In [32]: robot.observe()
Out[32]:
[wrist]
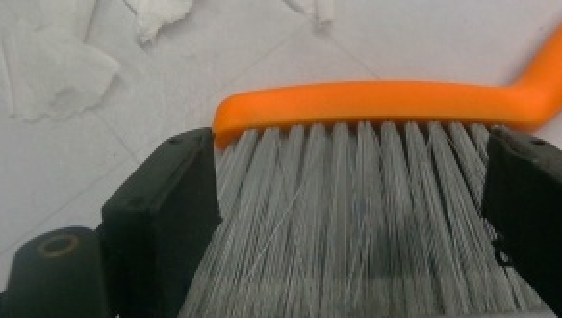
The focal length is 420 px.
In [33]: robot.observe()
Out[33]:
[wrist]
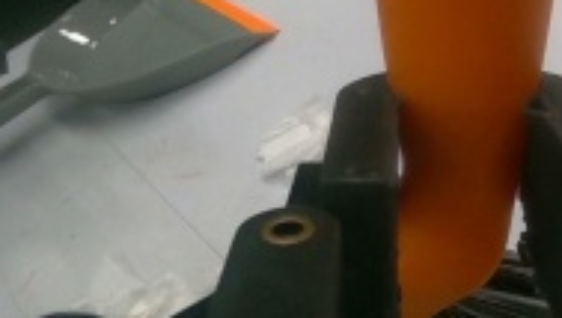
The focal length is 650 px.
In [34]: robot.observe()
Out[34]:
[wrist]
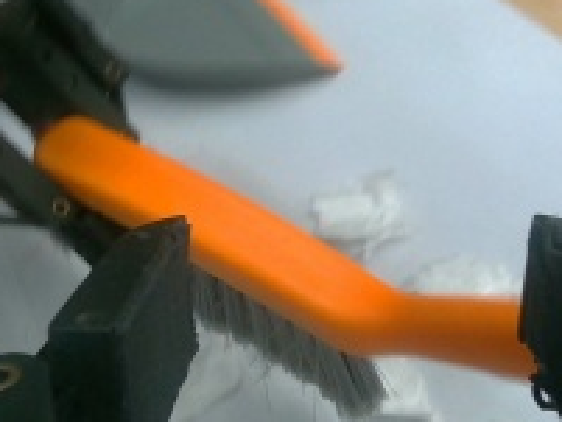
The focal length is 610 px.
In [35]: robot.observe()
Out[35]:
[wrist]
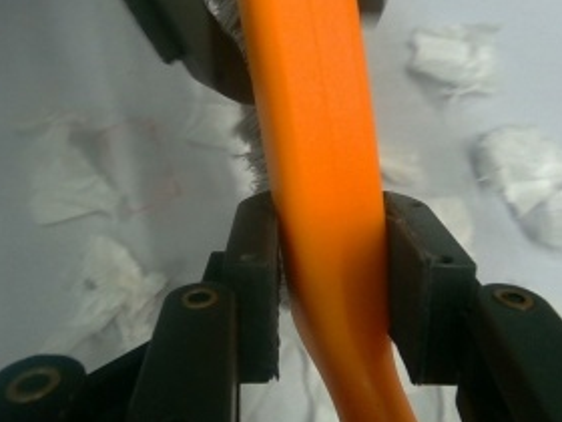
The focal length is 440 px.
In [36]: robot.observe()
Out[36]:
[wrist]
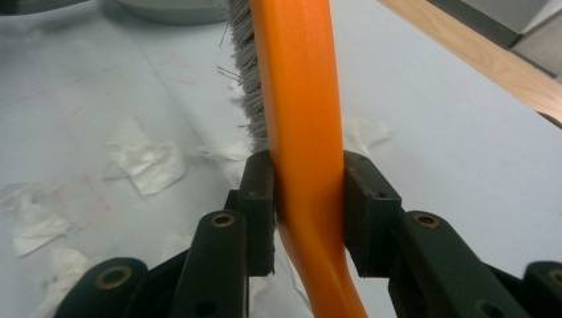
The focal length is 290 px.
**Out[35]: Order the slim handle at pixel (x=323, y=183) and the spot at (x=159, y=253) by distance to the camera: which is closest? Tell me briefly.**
The slim handle at pixel (x=323, y=183) is closest.

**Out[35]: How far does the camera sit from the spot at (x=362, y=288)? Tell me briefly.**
The depth is 87 millimetres.

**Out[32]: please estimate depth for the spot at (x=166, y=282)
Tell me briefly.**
Depth: 72 millimetres.

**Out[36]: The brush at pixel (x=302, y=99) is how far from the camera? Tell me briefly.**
That's 82 millimetres.

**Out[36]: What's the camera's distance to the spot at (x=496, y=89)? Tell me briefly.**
Somewhere near 306 millimetres.

